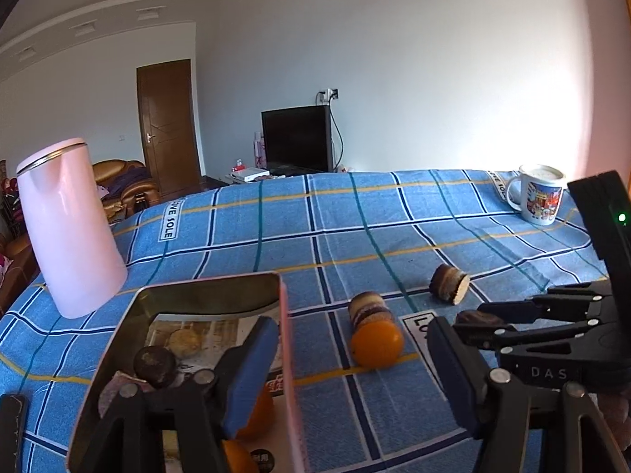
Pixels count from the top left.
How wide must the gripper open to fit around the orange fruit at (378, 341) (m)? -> 0.039 m
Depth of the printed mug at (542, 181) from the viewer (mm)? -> 388 mm
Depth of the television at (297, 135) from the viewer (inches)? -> 68.2 in
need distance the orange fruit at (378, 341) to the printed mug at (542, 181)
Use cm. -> 41.1 cm
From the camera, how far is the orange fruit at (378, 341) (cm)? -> 19.0 cm
